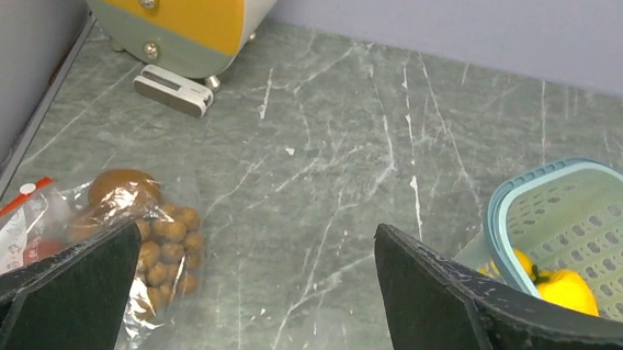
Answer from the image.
> How far forward along the gripper's pointing direction does the brownish round fruit @ 121,193 sit relative to the gripper's fingertips? Measure in cm. Number only.
17.5
> Is the brownish round fruit @ 121,193 positioned to the left or right of the gripper in this frame?
left
